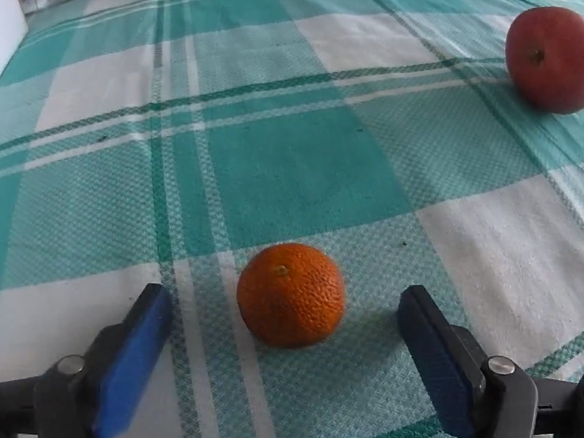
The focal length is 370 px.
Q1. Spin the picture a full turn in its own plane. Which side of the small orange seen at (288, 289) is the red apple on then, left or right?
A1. right

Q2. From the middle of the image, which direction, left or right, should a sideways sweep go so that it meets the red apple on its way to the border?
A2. right

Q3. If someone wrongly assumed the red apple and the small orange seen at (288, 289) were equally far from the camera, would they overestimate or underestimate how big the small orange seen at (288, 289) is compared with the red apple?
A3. overestimate

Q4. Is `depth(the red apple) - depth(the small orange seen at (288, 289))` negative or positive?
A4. positive

